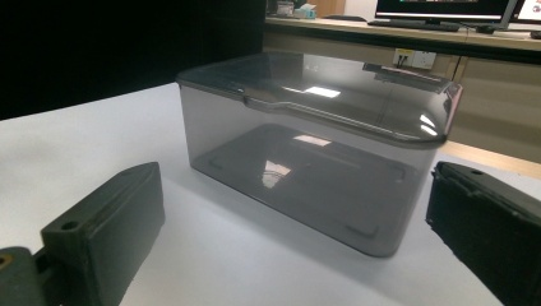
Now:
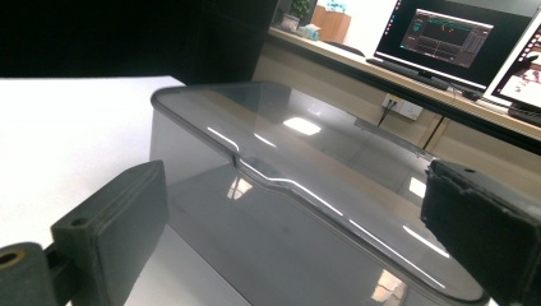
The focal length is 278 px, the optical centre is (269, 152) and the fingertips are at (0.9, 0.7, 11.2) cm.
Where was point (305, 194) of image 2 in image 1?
[303, 108]
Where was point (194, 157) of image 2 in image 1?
[225, 120]
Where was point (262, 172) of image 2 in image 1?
[266, 101]
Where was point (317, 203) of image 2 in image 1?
[314, 112]
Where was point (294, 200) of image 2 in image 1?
[294, 114]
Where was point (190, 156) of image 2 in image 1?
[221, 118]
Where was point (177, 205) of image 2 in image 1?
[215, 165]
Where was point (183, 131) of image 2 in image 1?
[204, 95]
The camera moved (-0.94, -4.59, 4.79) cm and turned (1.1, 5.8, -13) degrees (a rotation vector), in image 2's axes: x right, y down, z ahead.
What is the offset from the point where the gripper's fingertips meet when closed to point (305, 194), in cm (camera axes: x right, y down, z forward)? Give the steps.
Match in image 1: (303, 108)
Lens distortion: small
With the camera's turn undone = (303, 108) rotated by (-1.1, -5.8, 13) degrees = (283, 119)
Parallax in y = 119 - 194 = -75 px
Pixels from centre = 119 - 152 = -33 px
Depth = (focal length * move down - pixels from centre * move ahead) / parallax = (278 * (-4.59) - (-33) * 4.79) / (-75) = (-1276.02 - (-158.07)) / (-75) = -1117.95 / (-75) = 14.9 cm
Right of the camera = (x - centre x) * depth / focal length = (305 - 269) * 14.9 / 278 = 1.9 cm
Down from the camera = (y - centre y) * depth / focal length = (194 - 152) * 14.9 / 278 = 2.3 cm
Offset = (right, down, depth) - fingertips = (1.9, 2.3, 14.9) - (0.9, 0.7, 11.2) = (1.0, 1.6, 3.7) cm
If I closed now, would that point be between the fingertips? no
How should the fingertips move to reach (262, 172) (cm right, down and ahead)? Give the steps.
Match in image 1: (266, 101)
Lens distortion: small
With the camera's turn undone = (266, 101) rotated by (-1.1, -5.8, 13) degrees = (249, 104)
Parallax in y = 104 - 172 = -68 px
Pixels from centre = 104 - 152 = -48 px
Depth = (focal length * move down - pixels from centre * move ahead) / parallax = (278 * (-4.59) - (-48) * 4.79) / (-68) = (-1276.02 - (-229.92)) / (-68) = -1046.1 / (-68) = 15.4 cm
Right of the camera = (x - centre x) * depth / focal length = (262 - 269) * 15.4 / 278 = -0.4 cm
Down from the camera = (y - centre y) * depth / focal length = (172 - 152) * 15.4 / 278 = 1.1 cm
Offset = (right, down, depth) - fingertips = (-0.4, 1.1, 15.4) - (0.9, 0.7, 11.2) = (-1.3, 0.4, 4.2) cm
If I closed now, would that point be between the fingertips? no
